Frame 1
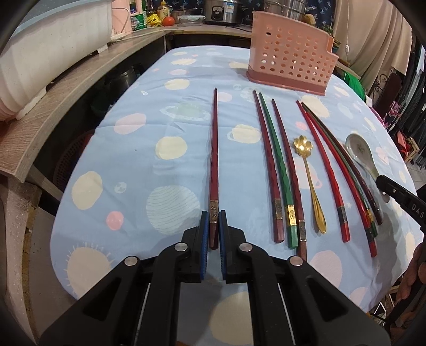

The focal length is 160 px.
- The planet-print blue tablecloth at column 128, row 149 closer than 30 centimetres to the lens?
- yes
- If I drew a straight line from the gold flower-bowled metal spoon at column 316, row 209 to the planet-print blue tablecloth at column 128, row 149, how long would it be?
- About 21.4 centimetres apart.
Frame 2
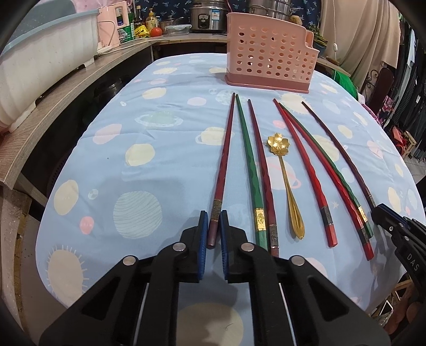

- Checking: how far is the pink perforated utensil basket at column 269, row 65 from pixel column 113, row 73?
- Looks like 57.1 centimetres.
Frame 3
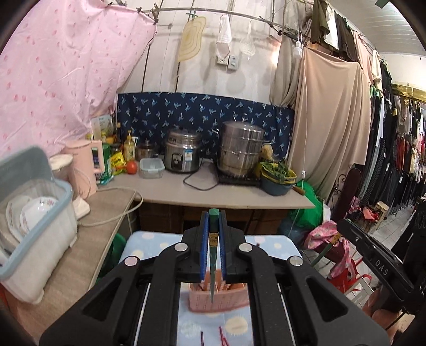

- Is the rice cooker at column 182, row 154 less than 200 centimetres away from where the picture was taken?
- yes
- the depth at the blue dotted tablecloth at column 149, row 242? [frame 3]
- The depth is 54.3 centimetres.
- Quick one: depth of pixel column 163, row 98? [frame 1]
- Roughly 23.1 centimetres.
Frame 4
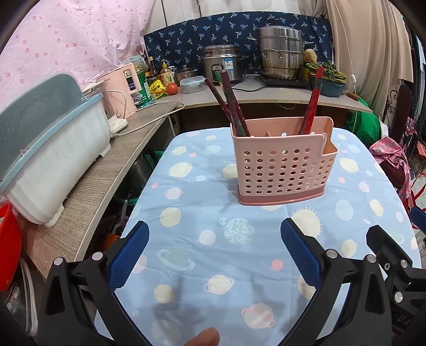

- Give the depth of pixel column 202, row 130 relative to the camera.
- It's 56.7 centimetres away.
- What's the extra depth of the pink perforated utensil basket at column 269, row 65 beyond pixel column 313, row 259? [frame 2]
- Something like 14.1 centimetres.
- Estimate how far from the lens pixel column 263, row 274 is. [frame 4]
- It's 20.4 centimetres away.
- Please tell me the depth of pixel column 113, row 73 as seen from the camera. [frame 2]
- It's roughly 46.3 centimetres from the lens.
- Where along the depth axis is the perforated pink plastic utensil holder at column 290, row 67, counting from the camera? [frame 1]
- Depth: 23.9 centimetres.
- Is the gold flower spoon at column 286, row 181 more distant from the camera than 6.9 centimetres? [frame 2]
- yes
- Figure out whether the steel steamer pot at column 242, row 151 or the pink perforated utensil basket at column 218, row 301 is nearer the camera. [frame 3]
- I'd say the pink perforated utensil basket.
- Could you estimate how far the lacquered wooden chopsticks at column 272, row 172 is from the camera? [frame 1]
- 15.9 centimetres from the camera.
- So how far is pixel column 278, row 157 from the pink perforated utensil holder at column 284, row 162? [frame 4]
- Around 1.4 centimetres.
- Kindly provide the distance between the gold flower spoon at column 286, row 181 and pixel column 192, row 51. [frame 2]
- Roughly 83.6 centimetres.
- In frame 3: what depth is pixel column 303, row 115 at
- 110.7 centimetres, roughly.
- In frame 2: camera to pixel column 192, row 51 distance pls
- Its depth is about 66.9 centimetres.
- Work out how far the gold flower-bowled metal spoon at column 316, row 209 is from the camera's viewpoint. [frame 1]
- The depth is 13.7 centimetres.
